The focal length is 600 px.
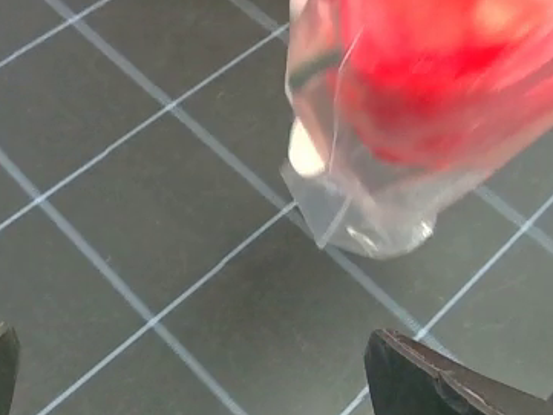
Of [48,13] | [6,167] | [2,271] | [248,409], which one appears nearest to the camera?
[248,409]

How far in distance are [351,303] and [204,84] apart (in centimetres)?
18.1

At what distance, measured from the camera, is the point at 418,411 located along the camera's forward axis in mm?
116

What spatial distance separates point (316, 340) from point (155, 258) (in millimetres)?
104

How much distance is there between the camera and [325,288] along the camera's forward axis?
1.152 feet

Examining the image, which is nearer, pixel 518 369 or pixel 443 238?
pixel 518 369

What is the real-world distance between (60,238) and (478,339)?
0.248 metres

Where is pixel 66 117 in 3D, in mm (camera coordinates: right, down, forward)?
(-138, -60, 391)

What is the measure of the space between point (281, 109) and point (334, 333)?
15.9cm

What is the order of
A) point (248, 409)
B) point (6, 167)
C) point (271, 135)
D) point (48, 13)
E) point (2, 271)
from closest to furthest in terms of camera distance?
point (248, 409) < point (2, 271) < point (6, 167) < point (271, 135) < point (48, 13)

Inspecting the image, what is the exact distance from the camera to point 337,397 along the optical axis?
318 mm

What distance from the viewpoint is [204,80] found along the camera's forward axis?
0.421 metres

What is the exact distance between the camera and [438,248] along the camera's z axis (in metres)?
0.374

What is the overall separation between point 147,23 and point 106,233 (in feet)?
0.569

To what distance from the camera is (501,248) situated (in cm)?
38.1

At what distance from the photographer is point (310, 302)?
0.345 m

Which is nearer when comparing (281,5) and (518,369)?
(518,369)

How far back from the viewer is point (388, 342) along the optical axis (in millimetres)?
136

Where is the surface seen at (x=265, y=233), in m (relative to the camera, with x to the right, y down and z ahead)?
(-0.007, 0.016, 0.365)

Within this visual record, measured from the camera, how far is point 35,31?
1.401ft

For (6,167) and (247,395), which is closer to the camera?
(247,395)

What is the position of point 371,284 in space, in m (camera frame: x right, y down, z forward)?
(0.055, 0.045, 0.356)

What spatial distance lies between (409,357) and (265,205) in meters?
0.255
